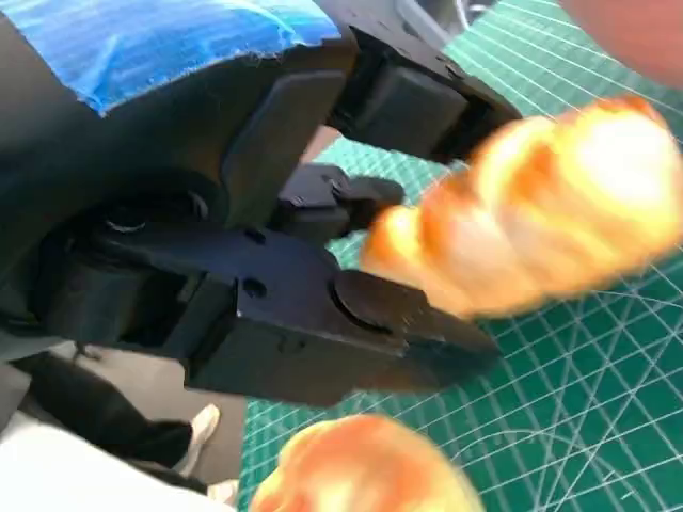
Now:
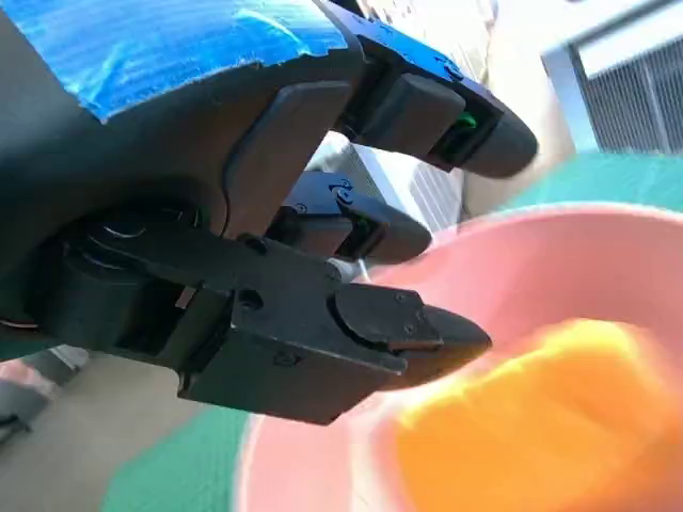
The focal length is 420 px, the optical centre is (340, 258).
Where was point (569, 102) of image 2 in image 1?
out of view
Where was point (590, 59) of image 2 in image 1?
out of view
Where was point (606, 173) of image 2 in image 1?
out of view
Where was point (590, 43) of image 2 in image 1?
out of view
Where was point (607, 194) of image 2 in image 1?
out of view
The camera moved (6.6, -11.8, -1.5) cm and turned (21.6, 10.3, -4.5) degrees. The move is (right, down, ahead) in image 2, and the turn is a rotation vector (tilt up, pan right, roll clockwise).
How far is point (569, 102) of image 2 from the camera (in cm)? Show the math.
In image 1: out of view, so can't triangulate
Depth by eye ≈ 103.5 cm
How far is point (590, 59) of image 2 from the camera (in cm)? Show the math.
In image 1: out of view, so can't triangulate
Depth by eye ≈ 80.3 cm
